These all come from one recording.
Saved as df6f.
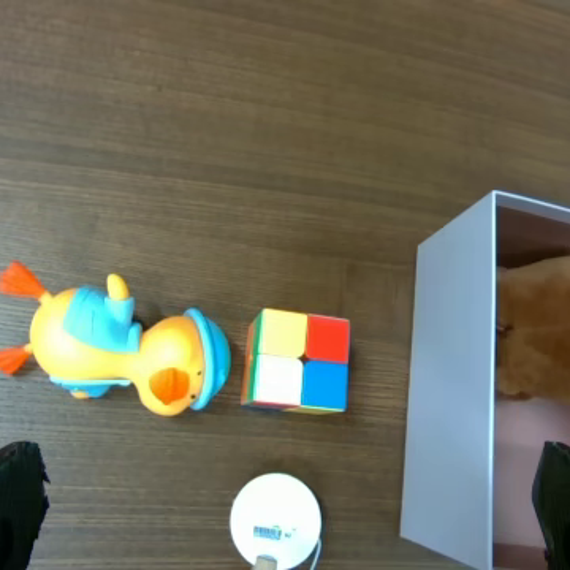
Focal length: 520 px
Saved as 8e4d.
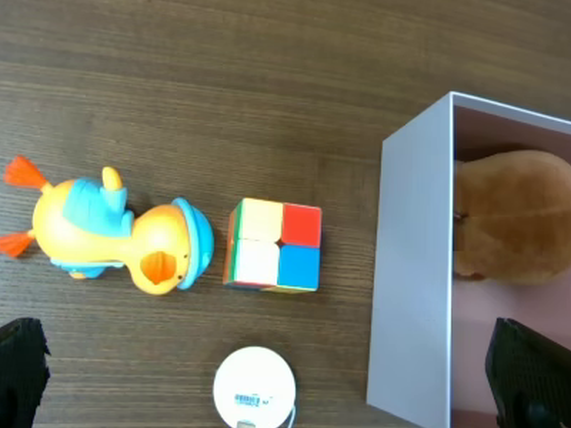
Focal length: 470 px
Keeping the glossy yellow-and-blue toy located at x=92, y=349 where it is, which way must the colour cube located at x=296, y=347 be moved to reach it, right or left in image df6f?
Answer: Left.
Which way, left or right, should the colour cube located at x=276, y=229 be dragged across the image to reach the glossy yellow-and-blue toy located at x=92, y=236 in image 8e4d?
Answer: Left.
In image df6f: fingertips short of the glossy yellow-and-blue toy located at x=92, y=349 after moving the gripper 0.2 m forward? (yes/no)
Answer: No.
